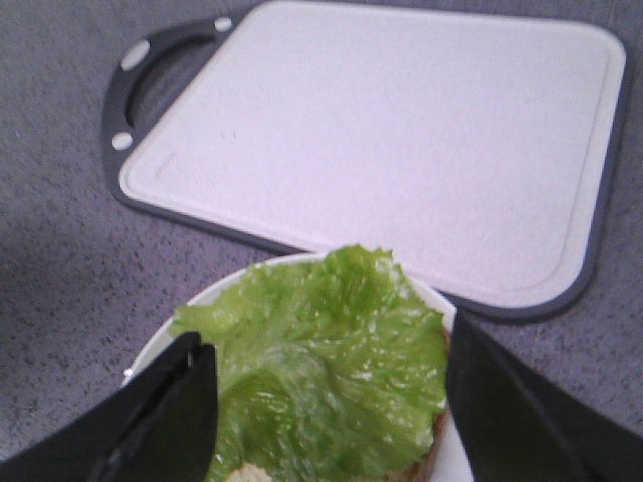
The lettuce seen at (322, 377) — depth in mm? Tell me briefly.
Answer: 200 mm, roughly.
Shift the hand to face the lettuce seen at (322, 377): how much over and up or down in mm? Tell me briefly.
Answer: 2 mm to the left and 55 mm down.
